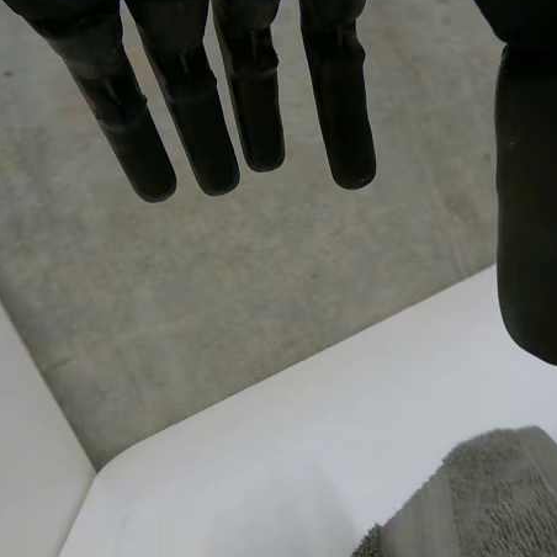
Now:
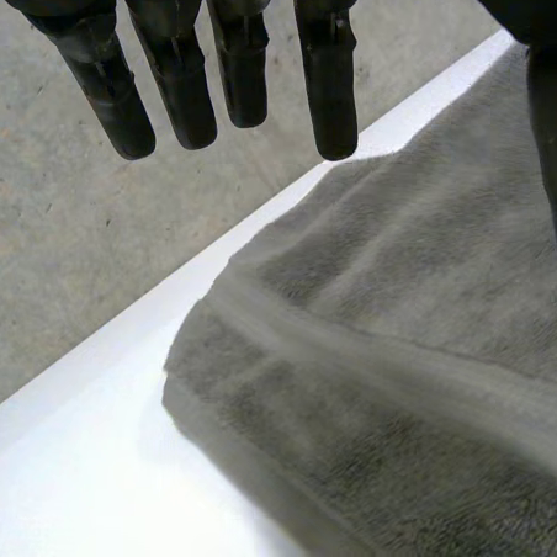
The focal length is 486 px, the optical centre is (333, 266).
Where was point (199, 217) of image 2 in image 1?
[390, 287]
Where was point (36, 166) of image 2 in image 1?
[271, 218]
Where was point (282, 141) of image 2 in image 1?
[478, 230]
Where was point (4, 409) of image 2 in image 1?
[194, 424]
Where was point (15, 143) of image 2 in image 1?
[261, 196]
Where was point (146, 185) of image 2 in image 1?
[352, 249]
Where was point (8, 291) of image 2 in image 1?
[221, 319]
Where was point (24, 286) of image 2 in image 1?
[234, 318]
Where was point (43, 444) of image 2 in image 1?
[251, 466]
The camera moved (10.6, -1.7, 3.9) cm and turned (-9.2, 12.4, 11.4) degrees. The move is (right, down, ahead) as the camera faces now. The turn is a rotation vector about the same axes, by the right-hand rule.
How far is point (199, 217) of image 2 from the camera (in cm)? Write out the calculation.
Same point in image 1: (390, 287)
Lens distortion: small
With the camera's turn undone = (390, 287) rotated by (9.2, -12.4, -11.4) degrees = (280, 208)
Shift in x = 280 - 199 = 81 px
Pixels from centre = 280 - 333 = -53 px
Depth = (focal length * move right - pixels from centre * move ahead) / shift = (486 * 10.6 - (-53) * 3.9) / 81 = (5151.6 - (-206.7)) / 81 = 5358.3 / 81 = 66.2 cm
